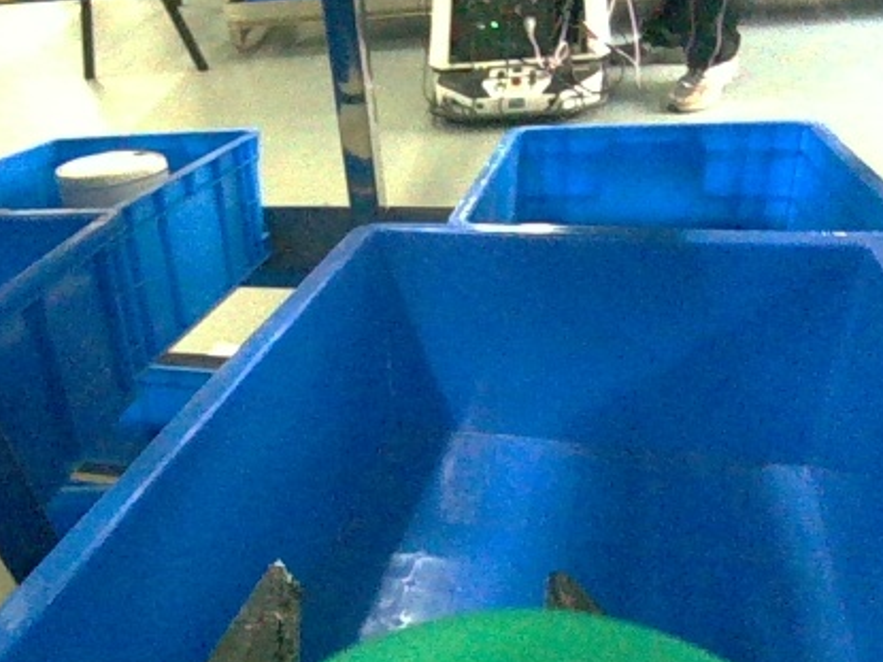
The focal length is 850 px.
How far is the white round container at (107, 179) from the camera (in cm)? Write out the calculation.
True size ~ 13.3 cm
Edge pixels: (60, 189), (167, 168)
Apparent size = sqrt((167 - 60)**2 + (189 - 168)**2) = 109 px
Depth = focal length * true size / apparent size = 850 * 13.3 / 109 = 103.7 cm
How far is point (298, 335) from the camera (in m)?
0.501
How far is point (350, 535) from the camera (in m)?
0.591
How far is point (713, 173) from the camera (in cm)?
94.4
